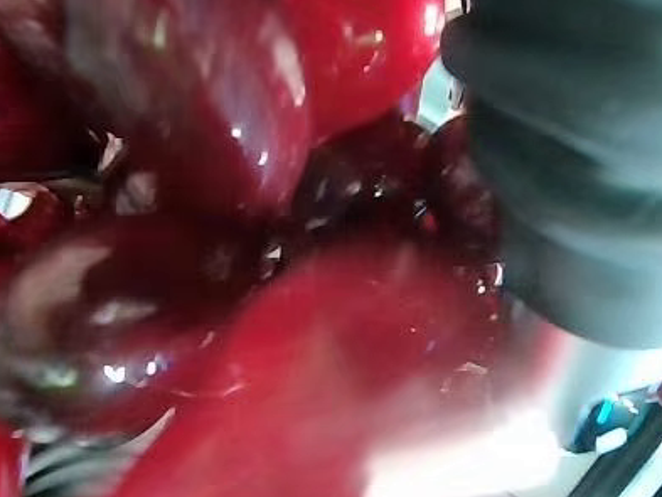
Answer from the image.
[request] Looking at this photo, what's the depth of the point at column 507, row 432?
A: 8.7 cm
B: 5.1 cm
C: 3.0 cm
D: 1.8 cm
[reply] A: 8.7 cm
[request] The point at column 585, row 302: less than 20 cm from camera?
A: No
B: Yes
[reply] B: Yes
[request] What distance is the point at column 273, row 422 from the camera at?
A: 7.6 cm
B: 12.5 cm
[reply] A: 7.6 cm
[request] Quick one: depth of the point at column 595, row 208?
A: 13.5 cm
B: 27.8 cm
C: 3.2 cm
D: 6.6 cm
[reply] D: 6.6 cm
[request] I'm checking: the point at column 544, row 305 further than 5 cm from the camera?
A: Yes
B: No
[reply] A: Yes
[request] Could you estimate how far the point at column 593, row 366 is from the camera?
A: 7.8 cm
B: 14.8 cm
C: 27.9 cm
D: 52.8 cm
[reply] A: 7.8 cm
